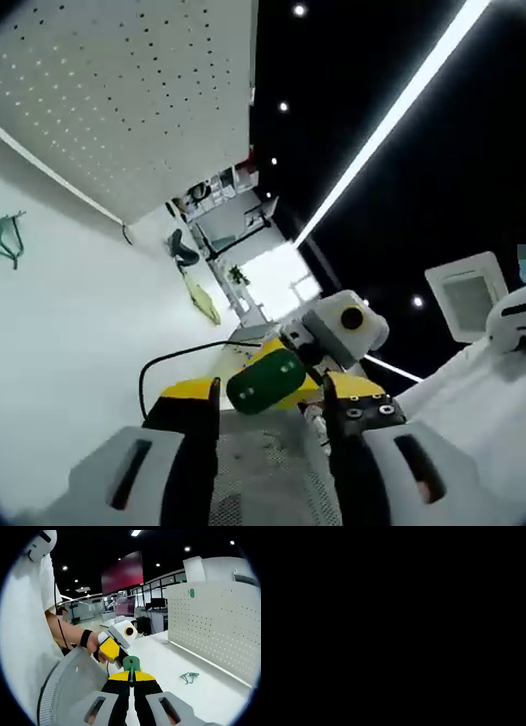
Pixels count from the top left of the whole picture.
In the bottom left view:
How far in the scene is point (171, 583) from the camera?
338.4 centimetres

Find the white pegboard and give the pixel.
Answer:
(212,632)

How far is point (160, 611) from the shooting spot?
2484 millimetres

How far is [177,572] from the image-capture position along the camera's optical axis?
278.3 centimetres

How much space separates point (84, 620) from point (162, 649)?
5.186 m

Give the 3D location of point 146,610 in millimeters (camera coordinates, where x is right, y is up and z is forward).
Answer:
(501, 694, 2848)

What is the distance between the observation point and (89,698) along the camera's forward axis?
45 millimetres

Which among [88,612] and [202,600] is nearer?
[202,600]

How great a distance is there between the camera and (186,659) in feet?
1.134

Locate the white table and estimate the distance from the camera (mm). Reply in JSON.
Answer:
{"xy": [163, 660], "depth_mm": 382}

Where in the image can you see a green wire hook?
(188, 675)

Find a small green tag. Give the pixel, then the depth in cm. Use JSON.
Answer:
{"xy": [191, 592], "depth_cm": 31.4}

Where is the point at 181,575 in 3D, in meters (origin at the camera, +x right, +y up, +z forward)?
(2.135, 2.400, 2.699)

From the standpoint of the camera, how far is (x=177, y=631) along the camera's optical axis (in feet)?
1.548

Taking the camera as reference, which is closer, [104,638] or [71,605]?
[104,638]

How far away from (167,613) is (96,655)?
224.6cm

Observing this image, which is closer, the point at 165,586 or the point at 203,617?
the point at 203,617

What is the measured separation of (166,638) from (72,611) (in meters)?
5.825

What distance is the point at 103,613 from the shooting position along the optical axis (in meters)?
4.393

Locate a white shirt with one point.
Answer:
(24,632)

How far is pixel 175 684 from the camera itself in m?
0.234

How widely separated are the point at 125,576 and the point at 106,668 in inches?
29.35
